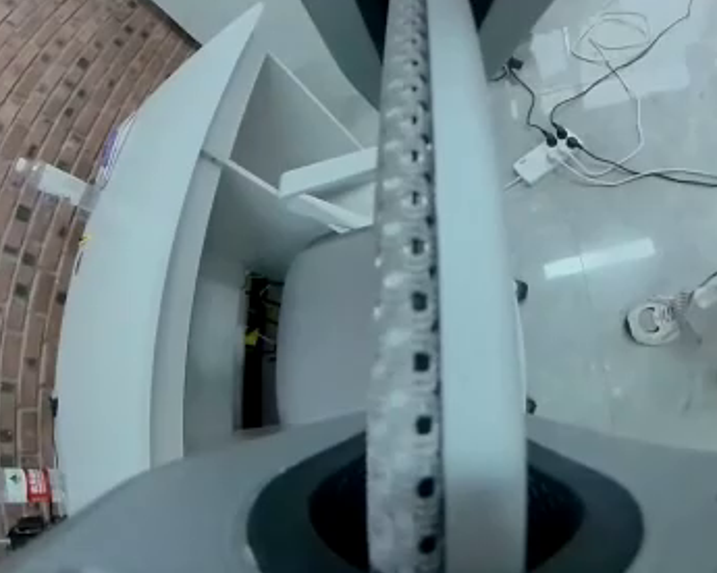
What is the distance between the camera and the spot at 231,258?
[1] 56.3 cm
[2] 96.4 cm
2
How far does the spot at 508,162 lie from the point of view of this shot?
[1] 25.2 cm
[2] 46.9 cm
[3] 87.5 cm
3
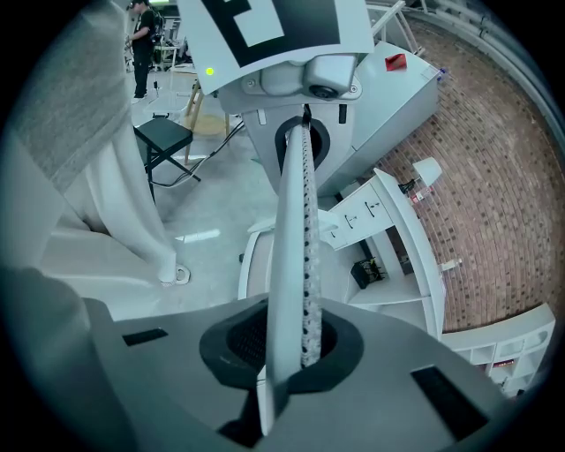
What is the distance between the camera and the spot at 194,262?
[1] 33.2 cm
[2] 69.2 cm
2
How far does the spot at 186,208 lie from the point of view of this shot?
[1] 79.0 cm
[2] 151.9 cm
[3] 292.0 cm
1
